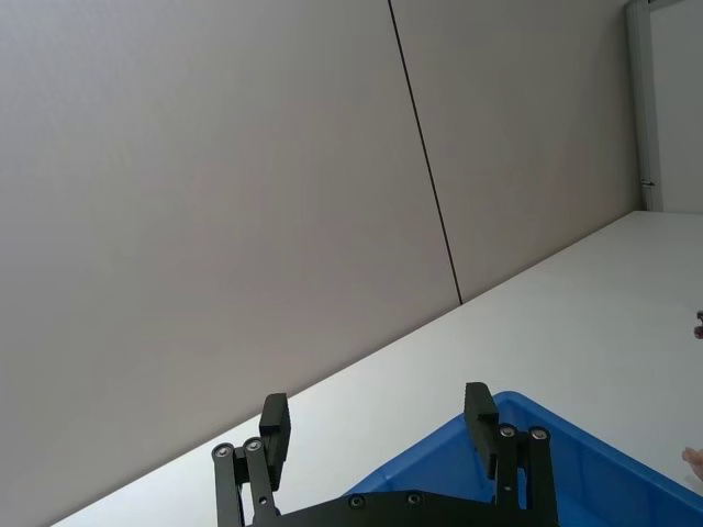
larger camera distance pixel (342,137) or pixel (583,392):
pixel (342,137)
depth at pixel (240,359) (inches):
20.6
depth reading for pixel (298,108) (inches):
19.9
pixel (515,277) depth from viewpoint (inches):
27.3
